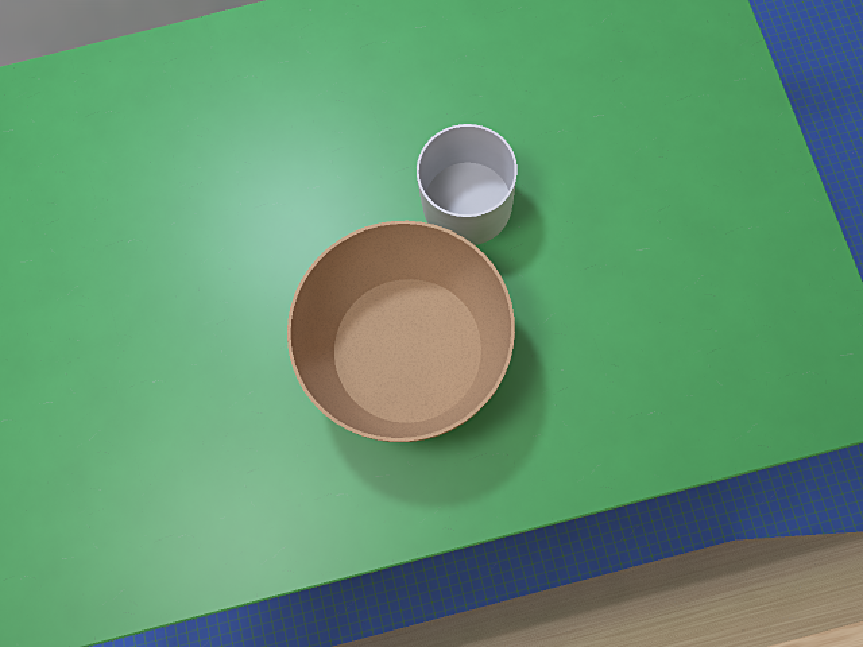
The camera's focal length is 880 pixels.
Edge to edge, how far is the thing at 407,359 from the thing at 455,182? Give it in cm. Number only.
2.1
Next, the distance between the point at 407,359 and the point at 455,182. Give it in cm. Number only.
23.0
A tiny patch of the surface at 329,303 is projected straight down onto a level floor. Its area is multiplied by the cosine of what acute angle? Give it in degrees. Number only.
68
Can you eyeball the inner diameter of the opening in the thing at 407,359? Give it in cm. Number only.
23.6
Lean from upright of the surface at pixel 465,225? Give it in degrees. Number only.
1
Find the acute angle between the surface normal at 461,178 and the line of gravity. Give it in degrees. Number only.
0
